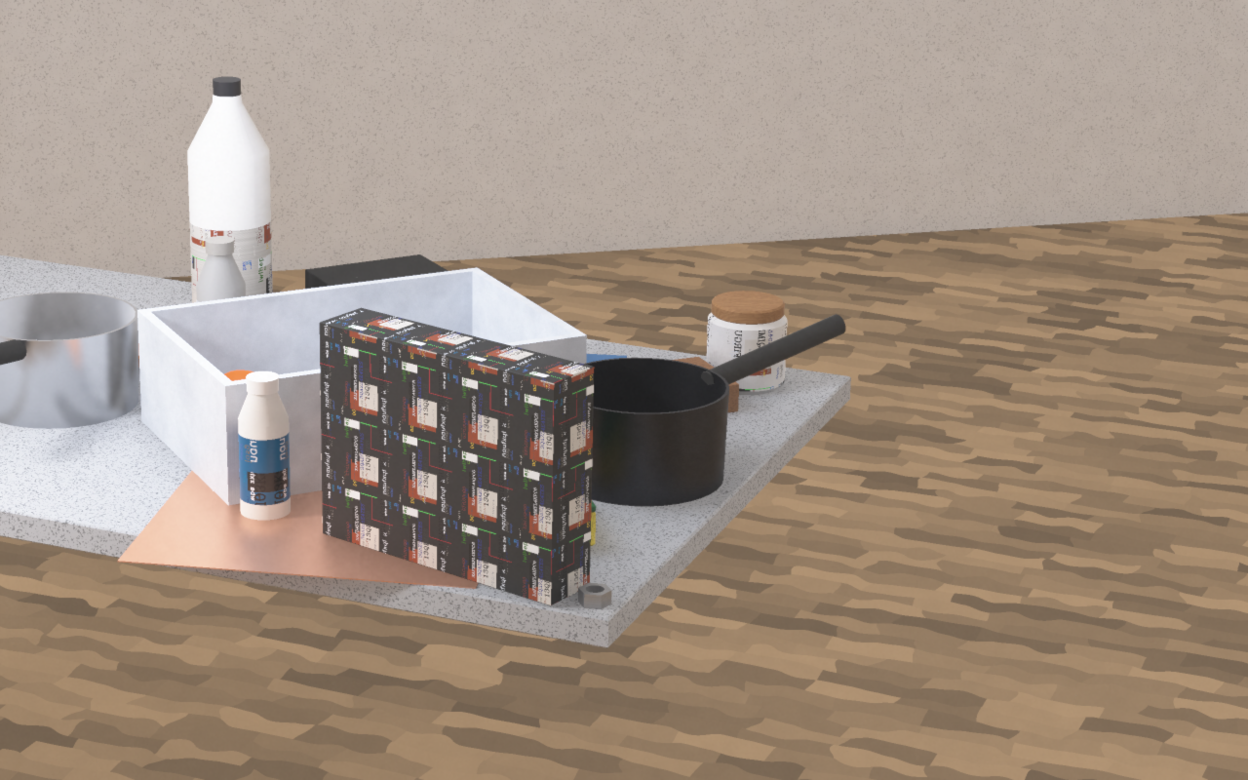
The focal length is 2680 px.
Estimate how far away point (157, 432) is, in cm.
272.0
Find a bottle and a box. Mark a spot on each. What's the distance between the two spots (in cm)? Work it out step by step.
Bottle: pixel (263, 450), depth ~ 249.1 cm
Box: pixel (457, 452), depth ~ 235.8 cm
Offset across the image ~ 18.9 cm
Depth offset = 249.1 - 235.8 = 13.3 cm
Distance = sqrt(offset across the image**2 + depth offset**2) = sqrt(18.9**2 + 13.3**2) = 23.1 cm
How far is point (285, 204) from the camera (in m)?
5.887
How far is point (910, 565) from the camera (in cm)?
441.6
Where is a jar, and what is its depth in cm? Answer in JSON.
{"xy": [746, 332], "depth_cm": 285.8}
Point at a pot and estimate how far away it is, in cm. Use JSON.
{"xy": [67, 367], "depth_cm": 272.1}
